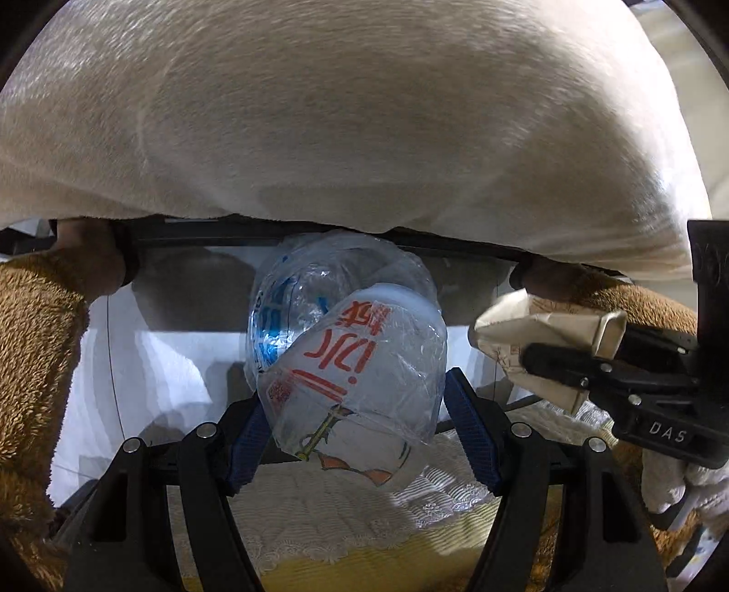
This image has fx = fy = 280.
The distance from the camera to the crushed plastic cup at (359,388) minus the distance to the spot at pixel (532,94) comes out to 29mm.
The crushed plastic cup at (359,388) and the spot at pixel (582,382) sit about 103mm from each other.
For the spot at pixel (337,523) versus the spot at pixel (267,204), the deeper object is the spot at pixel (337,523).
The distance from the spot at pixel (532,94) to the spot at pixel (267,204) is 110mm.
Straight-line distance, the spot at pixel (465,182) to the spot at pixel (518,150): 28mm.
Between the spot at pixel (465,182) and the spot at pixel (556,146), the nearer to the camera turns out to be the spot at pixel (556,146).
The 3D distance between the spot at pixel (337,523) and the spot at pixel (556,146) comes to 323mm.
The spot at pixel (582,382) is at a depth of 95mm.
